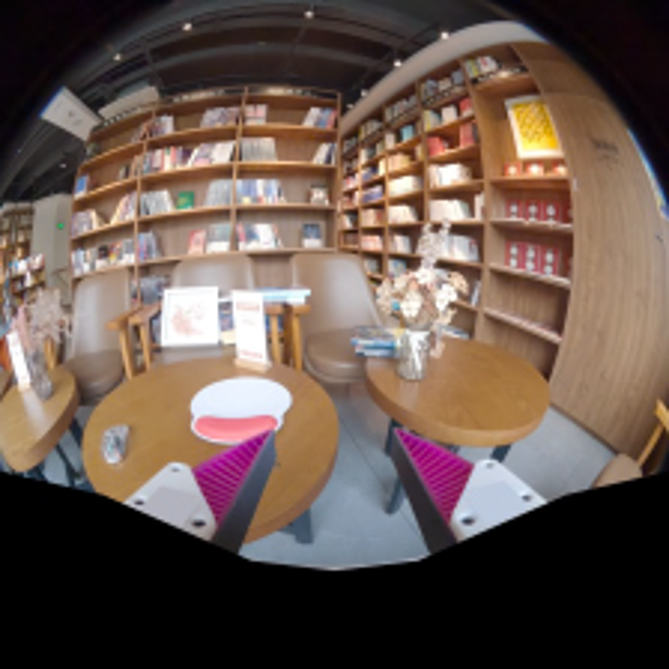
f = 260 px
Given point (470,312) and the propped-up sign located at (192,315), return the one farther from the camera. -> Point (470,312)
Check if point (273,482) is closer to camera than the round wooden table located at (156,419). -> Yes
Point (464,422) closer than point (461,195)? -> Yes
